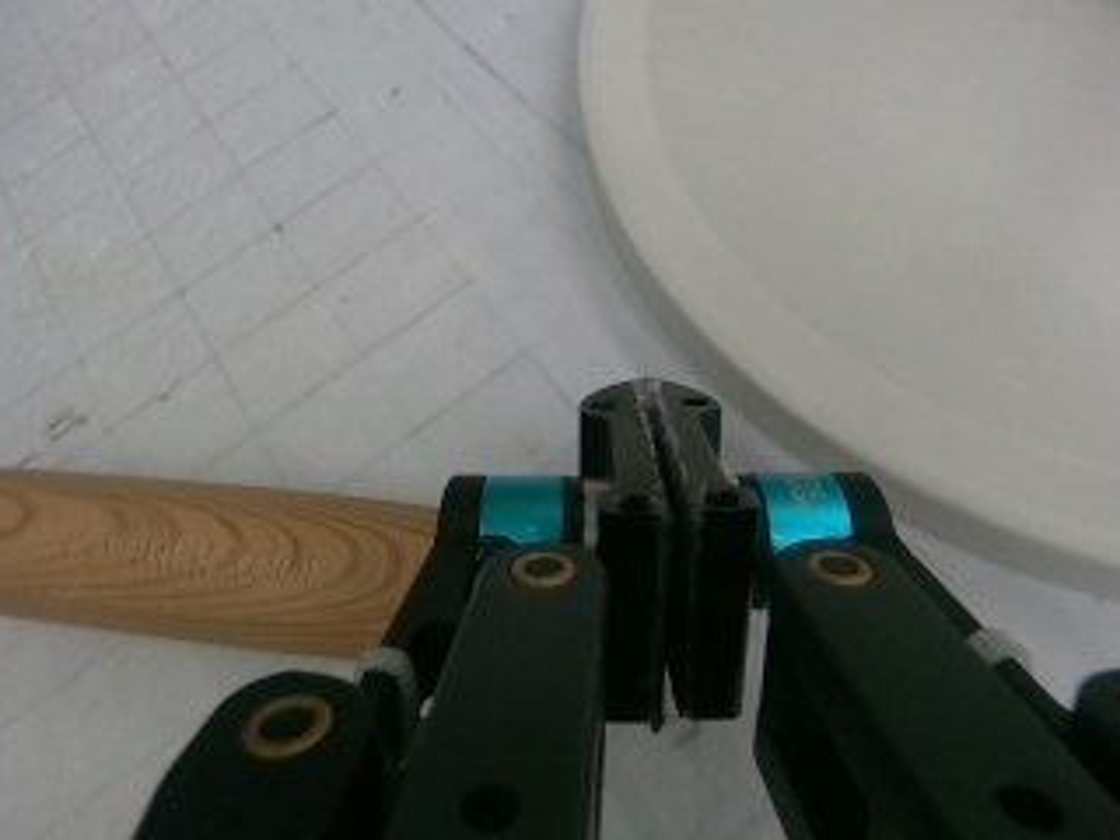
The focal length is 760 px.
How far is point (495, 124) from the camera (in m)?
0.156
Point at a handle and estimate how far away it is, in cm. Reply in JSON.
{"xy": [152, 561], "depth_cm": 10.9}
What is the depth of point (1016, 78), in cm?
12.5
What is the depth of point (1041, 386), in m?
0.105
